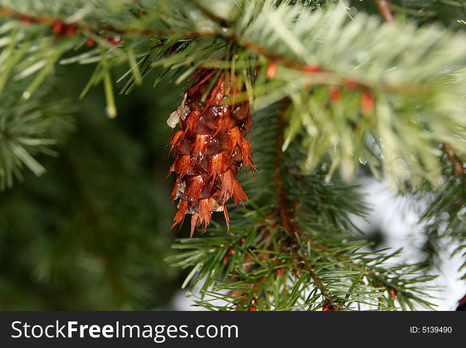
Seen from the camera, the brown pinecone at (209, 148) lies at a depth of 26 cm.
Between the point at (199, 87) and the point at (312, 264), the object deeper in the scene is the point at (312, 264).
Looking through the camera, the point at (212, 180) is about 27 cm away.
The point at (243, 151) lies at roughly 26 cm from the camera.
